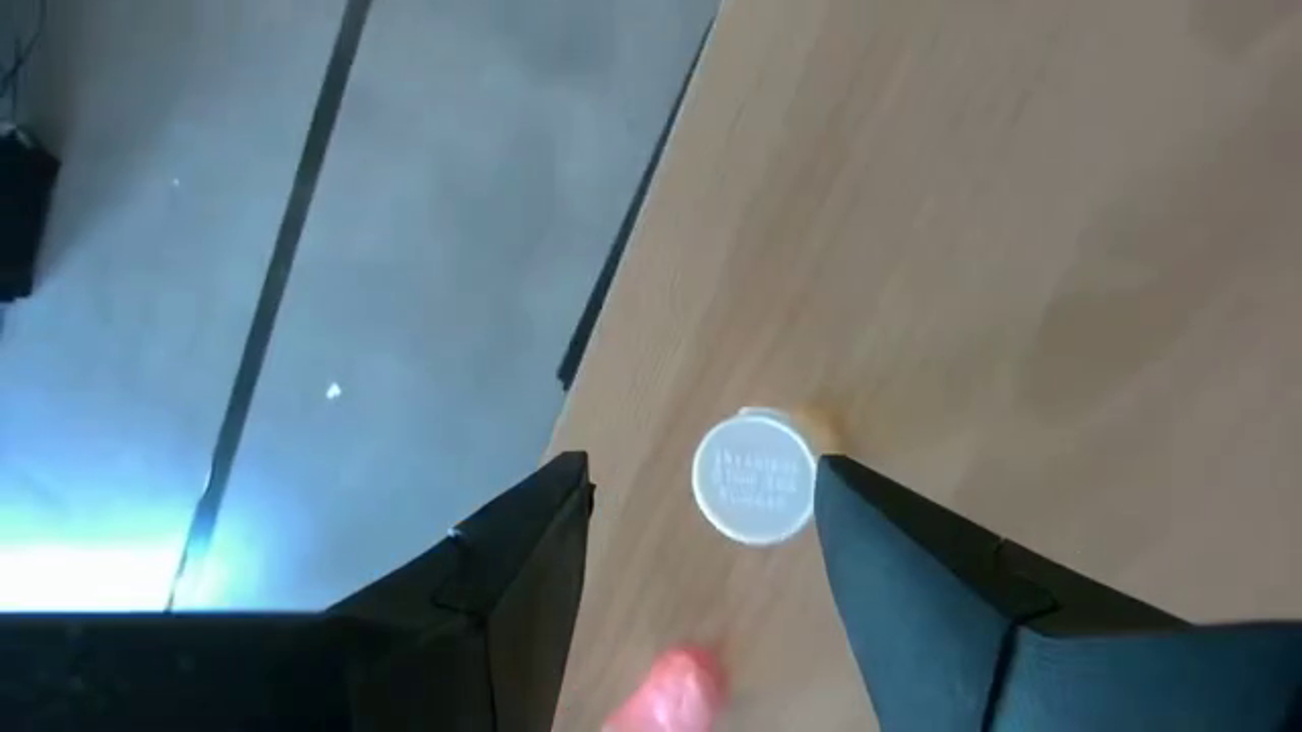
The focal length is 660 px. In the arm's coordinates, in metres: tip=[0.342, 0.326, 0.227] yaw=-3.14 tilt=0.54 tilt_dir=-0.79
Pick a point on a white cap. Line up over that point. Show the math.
White cap: pixel (757, 482)
Spot straight below the gripper: (752, 470)
Error right in the picture ≈ 0.001 m
Error up in the picture ≈ -0.002 m
Picture right, in the arm's axes = (cos(yaw), sin(yaw)) = (cos(-3.14), sin(-3.14)) = (-1.000, -0.002)
Picture up, in the arm's axes = (-sin(yaw), cos(yaw)) = (0.002, -1.000)
Move = error right × picture right + error up × picture up = 0.001 × (-1.000, -0.002) + (-0.002) × (0.002, -1.000) = (-0.001, 0.002) m
Goal = tip + move = (0.342, 0.326) + (-0.001, 0.002) = (0.341, 0.328) m
Distance to move = √((-0.001)² + 0.002²) = 0.002 m
Lined up to begin with (within 0.02 m)? 0.002 < 0.02, so yes
